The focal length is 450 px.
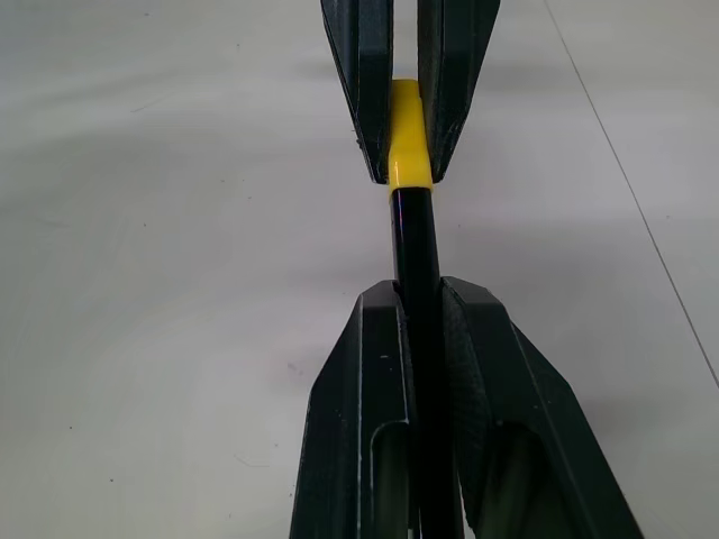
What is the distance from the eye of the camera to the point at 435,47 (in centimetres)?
9.1

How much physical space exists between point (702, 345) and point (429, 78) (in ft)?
0.705

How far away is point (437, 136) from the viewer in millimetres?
98

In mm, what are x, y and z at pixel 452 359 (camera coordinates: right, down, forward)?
(17, 16, 77)

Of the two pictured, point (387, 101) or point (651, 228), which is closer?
point (387, 101)

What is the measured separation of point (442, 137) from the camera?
0.098 meters

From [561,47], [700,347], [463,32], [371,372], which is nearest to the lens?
[371,372]

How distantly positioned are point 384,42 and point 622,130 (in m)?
0.239

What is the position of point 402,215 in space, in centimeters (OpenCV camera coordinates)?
(1.0, -1.1, 9.4)

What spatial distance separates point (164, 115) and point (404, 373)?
0.230 m

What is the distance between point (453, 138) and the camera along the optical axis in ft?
0.324

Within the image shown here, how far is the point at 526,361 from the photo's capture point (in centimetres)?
6.4

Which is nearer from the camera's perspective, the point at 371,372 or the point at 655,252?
the point at 371,372

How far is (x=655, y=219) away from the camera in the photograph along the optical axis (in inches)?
9.61

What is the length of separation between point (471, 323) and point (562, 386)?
15mm

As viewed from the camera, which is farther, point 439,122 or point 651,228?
point 651,228

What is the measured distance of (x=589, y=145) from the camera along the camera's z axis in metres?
0.267

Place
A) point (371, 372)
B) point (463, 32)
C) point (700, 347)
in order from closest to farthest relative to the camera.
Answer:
point (371, 372), point (463, 32), point (700, 347)

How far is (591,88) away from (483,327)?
283 mm

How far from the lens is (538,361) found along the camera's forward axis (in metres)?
0.065

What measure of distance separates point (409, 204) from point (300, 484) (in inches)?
2.35

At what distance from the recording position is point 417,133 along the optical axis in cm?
10.1

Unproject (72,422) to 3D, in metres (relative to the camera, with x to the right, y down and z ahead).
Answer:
(-0.104, 0.057, 0.161)
